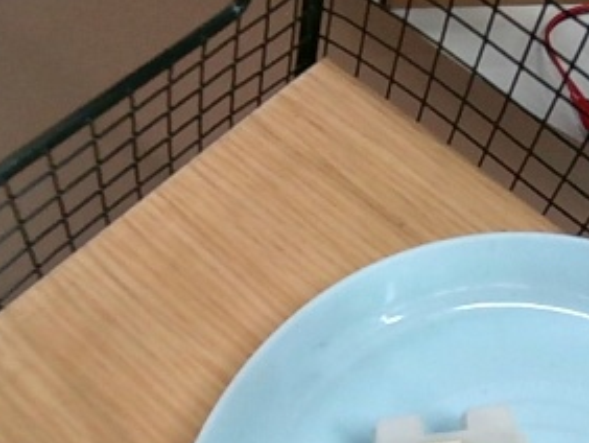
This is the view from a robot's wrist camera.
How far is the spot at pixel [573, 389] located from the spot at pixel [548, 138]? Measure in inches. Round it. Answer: Around 11 inches.
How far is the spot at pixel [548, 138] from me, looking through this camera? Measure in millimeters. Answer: Around 461 millimeters.
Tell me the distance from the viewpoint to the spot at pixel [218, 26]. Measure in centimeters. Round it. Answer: Around 22 centimeters.
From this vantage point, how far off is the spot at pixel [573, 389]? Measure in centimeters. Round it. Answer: Around 21 centimeters.
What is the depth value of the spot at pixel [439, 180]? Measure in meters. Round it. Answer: Around 0.25 meters.
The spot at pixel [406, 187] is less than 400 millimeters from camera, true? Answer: Yes.
